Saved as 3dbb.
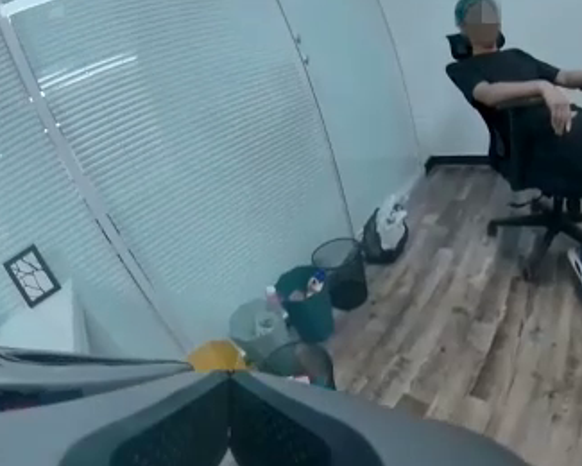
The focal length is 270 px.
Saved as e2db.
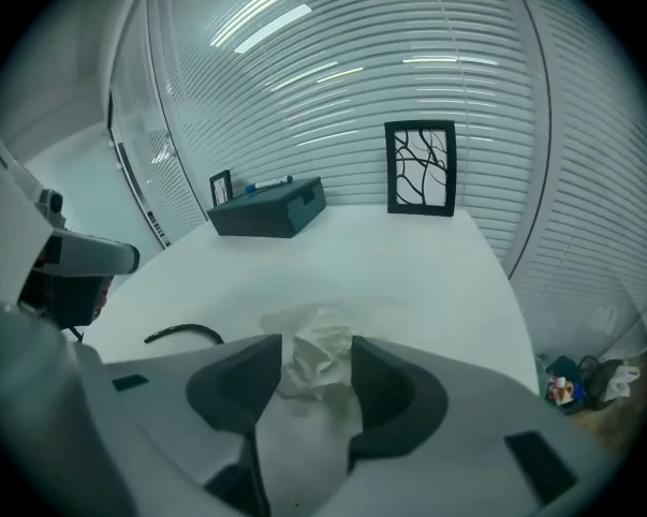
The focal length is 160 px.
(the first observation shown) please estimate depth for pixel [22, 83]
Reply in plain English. About 0.490 m from the camera.
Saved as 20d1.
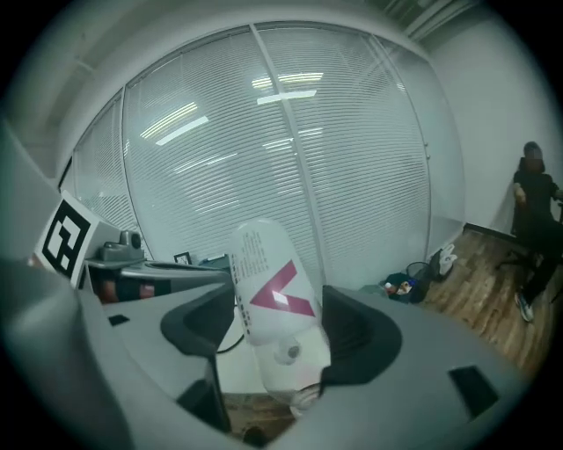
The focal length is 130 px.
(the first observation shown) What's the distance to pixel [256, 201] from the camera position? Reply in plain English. Depth: 1.106 m.
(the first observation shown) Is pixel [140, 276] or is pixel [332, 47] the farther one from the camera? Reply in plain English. Farther: pixel [332, 47]
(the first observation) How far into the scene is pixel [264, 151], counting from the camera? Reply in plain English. Depth: 1.101 m.
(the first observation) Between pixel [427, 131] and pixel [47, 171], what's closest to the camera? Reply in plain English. pixel [47, 171]
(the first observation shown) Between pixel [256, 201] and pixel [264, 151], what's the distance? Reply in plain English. Just about 0.211 m.
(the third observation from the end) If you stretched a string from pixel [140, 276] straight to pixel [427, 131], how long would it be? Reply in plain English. About 2.326 m.
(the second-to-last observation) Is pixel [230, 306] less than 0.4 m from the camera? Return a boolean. true
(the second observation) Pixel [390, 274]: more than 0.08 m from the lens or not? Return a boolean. true
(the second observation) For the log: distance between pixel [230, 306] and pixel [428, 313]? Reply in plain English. approx 0.200 m
